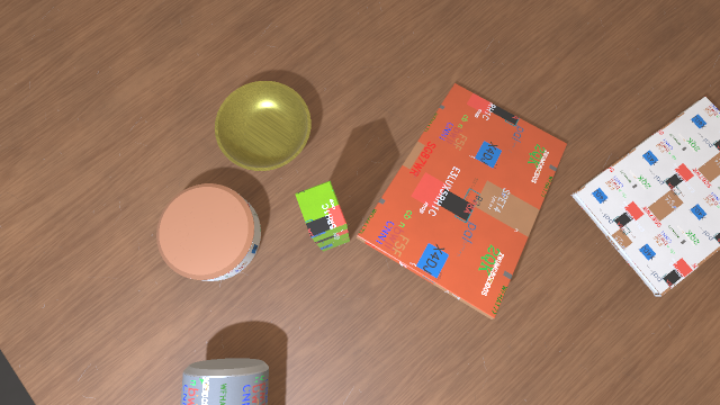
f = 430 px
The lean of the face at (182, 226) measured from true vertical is 90 deg.
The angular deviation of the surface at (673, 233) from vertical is 90 deg.
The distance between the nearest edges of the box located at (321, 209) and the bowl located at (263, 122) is 5.1 centimeters.
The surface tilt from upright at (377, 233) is 75 deg.
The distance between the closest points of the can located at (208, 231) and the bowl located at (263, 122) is 2.2 centimeters.
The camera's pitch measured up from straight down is 12 deg.
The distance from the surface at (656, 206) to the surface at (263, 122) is 38.3 centimeters.
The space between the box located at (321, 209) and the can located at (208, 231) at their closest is 4.7 centimeters.
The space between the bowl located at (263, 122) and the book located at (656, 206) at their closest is 25.6 centimeters.
